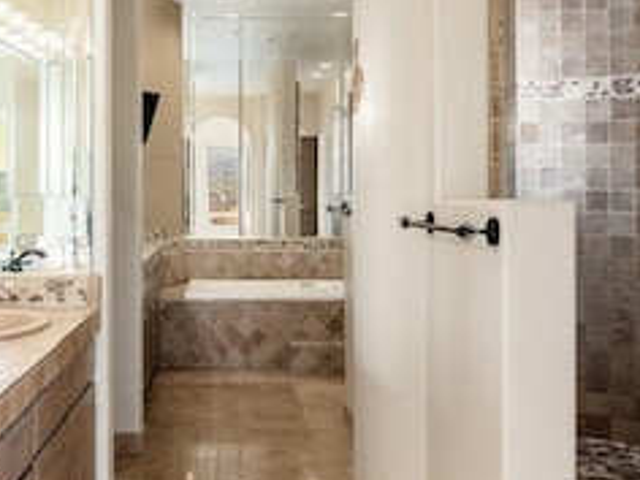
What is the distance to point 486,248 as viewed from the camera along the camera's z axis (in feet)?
6.02

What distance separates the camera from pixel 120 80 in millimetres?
3179

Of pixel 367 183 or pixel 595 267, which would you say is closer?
pixel 367 183

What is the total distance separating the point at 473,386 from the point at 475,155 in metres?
0.73

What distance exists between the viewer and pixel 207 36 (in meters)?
5.72

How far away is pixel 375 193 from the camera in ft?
8.48

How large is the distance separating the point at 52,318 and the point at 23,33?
46.2 inches

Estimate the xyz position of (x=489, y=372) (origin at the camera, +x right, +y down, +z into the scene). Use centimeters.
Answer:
(40, 32, 184)

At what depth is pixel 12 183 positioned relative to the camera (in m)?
2.58

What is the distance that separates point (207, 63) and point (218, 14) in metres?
0.45

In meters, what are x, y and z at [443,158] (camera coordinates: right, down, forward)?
(0.37, -0.27, 2.25)

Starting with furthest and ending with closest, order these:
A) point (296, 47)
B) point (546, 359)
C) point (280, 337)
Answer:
point (296, 47) → point (280, 337) → point (546, 359)

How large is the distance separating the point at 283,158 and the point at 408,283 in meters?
3.75

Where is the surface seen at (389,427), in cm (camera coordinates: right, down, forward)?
(21, 65, 256)

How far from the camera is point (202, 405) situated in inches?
160

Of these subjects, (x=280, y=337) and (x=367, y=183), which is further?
(x=280, y=337)

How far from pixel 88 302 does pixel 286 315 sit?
8.35 feet

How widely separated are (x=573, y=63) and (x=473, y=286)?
210cm

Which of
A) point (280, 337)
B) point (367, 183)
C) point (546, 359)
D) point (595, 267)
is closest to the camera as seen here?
point (546, 359)

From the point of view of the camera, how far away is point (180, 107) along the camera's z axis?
5.29 m

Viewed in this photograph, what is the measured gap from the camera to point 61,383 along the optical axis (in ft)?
6.18

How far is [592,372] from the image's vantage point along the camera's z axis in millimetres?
3711
